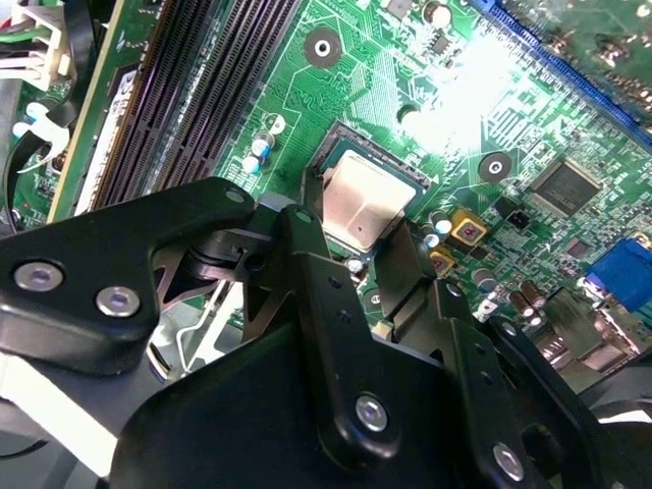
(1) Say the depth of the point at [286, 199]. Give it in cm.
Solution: 13.3
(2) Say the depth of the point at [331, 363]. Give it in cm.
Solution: 6.9
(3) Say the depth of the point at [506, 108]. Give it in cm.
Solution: 13.7
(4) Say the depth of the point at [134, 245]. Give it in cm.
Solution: 7.7
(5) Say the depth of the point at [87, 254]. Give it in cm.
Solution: 7.0
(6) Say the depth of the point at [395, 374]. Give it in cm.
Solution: 8.3
